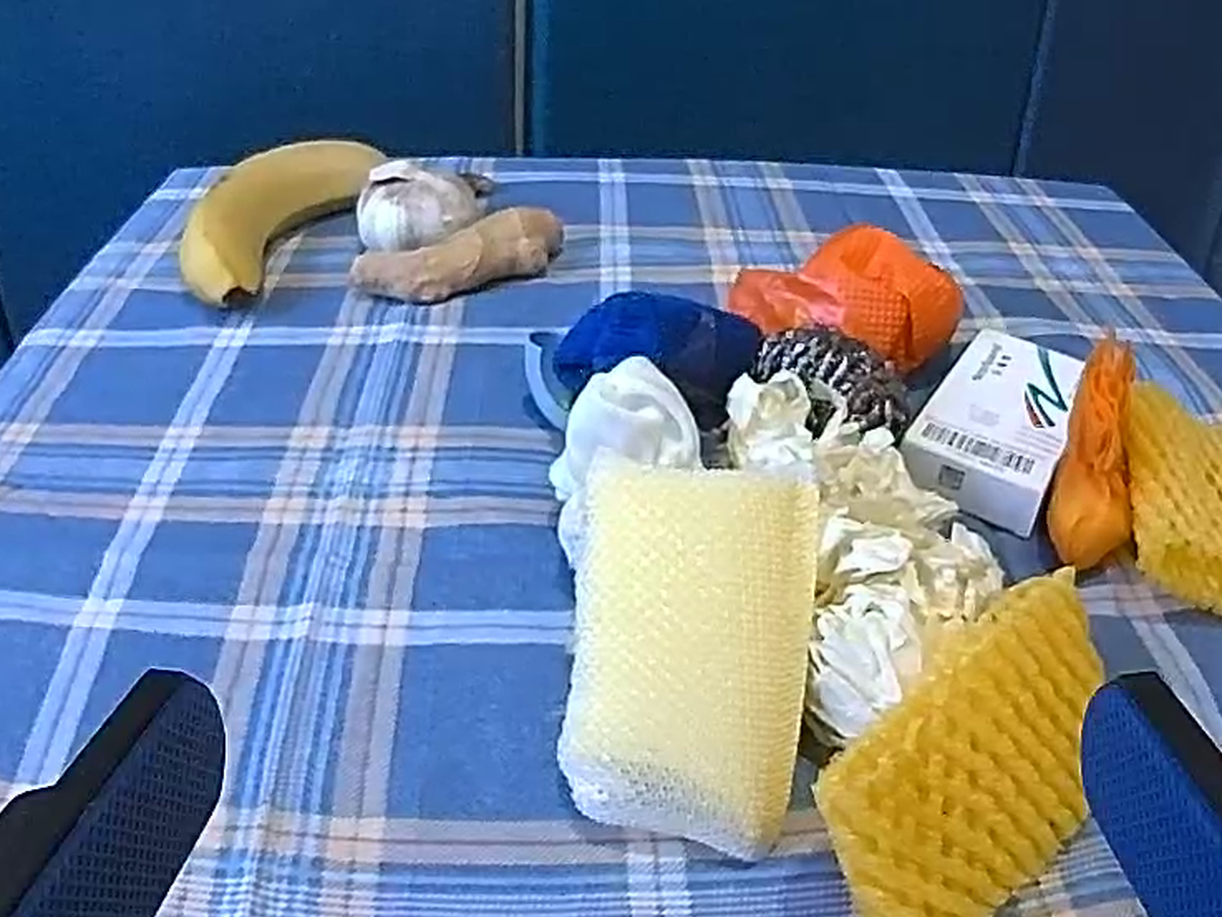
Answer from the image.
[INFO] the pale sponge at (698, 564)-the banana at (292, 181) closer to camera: pale sponge
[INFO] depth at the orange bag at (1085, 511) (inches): 11.2
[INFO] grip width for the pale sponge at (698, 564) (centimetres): 5.1
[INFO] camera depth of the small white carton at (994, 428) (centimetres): 32.2
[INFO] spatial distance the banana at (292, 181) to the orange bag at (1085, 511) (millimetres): 365
